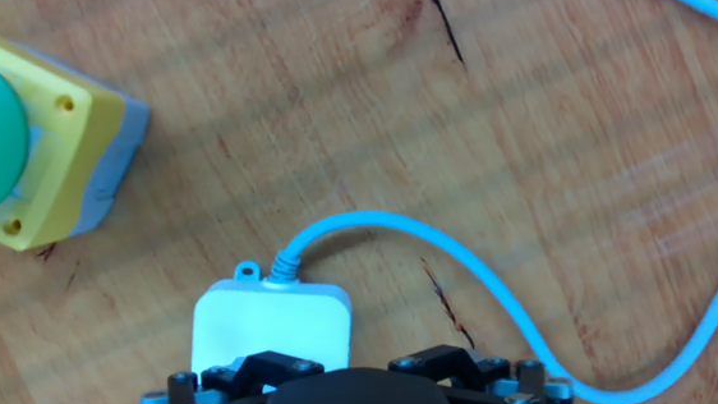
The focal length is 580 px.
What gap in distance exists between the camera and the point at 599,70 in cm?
29.4

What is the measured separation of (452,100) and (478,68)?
0.067 feet

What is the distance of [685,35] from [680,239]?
0.104 meters

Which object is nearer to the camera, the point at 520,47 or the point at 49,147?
the point at 49,147

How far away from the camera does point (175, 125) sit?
0.294m

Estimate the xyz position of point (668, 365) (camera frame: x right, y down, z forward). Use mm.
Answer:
(163, 86, 304)

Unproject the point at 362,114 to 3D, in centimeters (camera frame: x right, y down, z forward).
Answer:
(0.2, -4.5, 29.4)

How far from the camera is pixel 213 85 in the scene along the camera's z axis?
0.293 metres

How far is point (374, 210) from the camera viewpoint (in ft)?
0.976

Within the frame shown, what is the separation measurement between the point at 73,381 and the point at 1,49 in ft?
0.563

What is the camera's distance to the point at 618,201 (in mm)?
298

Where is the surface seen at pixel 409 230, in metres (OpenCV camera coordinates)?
(0.025, 0.014, 0.283)

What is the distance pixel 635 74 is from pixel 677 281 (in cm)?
10.9

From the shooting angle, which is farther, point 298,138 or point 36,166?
point 298,138

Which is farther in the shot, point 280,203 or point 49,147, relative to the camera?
point 280,203

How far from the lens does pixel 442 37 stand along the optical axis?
0.292m

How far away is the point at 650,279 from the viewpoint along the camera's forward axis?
11.84 inches

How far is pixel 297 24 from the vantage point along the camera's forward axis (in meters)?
0.291

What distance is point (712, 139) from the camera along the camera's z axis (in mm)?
296

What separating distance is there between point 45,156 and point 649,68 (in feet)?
0.926

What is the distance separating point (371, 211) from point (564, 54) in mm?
126
